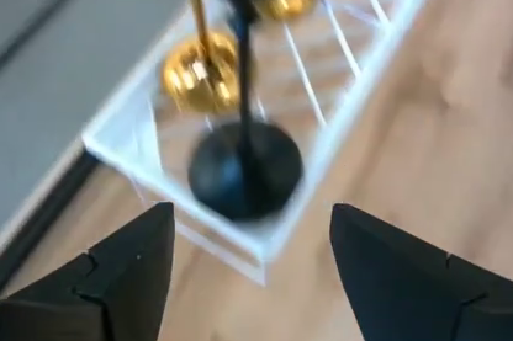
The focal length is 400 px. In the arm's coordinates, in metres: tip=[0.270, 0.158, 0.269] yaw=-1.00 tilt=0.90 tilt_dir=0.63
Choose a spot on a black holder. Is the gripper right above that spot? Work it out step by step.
Black holder: pixel (246, 164)
Spot straight below the gripper: (257, 340)
Error right in the picture ≈ -0.003 m
Error up in the picture ≈ 0.081 m
Picture right, in the arm's axes = (cos(yaw), sin(yaw)) = (cos(-1.00), sin(-1.00)) = (0.540, -0.841)
Picture up, in the arm's axes = (-sin(yaw), cos(yaw)) = (0.841, 0.540)
Move = error right × picture right + error up × picture up = -0.003 × (0.540, -0.841) + 0.081 × (0.841, 0.540) = (0.067, 0.046) m
Goal = tip + move = (0.270, 0.158) + (0.067, 0.046) = (0.337, 0.204) m
Distance to move = √(0.067² + 0.046²) = 0.081 m
Lined up (within 0.02 m)? 0.081 ≥ 0.02, so no
